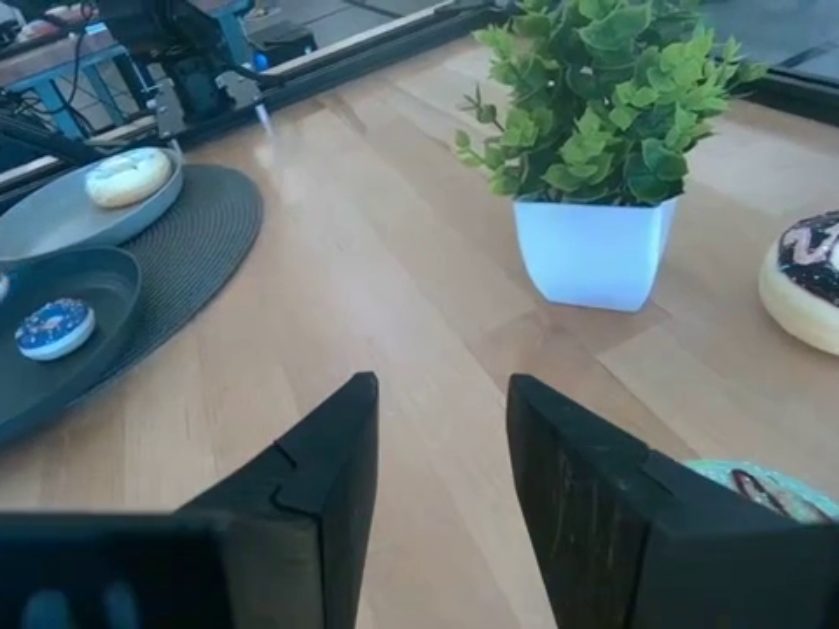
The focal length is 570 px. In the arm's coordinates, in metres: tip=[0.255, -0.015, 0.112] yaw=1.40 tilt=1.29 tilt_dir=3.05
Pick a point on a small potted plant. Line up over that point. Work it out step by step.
Small potted plant: pixel (617, 76)
Going straight down, the gripper lands: below the image
Gap right in the image ~ 0.076 m
Gap up in the image ~ 0.145 m
Image right, in the arm's axes = (cos(yaw), sin(yaw)) = (cos(1.40), sin(1.40)) = (0.170, 0.985)
Image up, in the arm's axes = (-sin(yaw), cos(yaw)) = (-0.985, 0.170)
Move = gap right * image right + gap up * image up = 0.076 * (0.170, 0.985) + 0.145 * (-0.985, 0.170) = (-0.130, 0.100) m
Target = tip + move = (0.255, -0.015) + (-0.130, 0.100) = (0.125, 0.085) m
Length of the move = sqrt((-0.130)**2 + 0.100**2) = 0.164 m
Lined up before the move (within 0.02 m)? 0.164 >= 0.02, so no
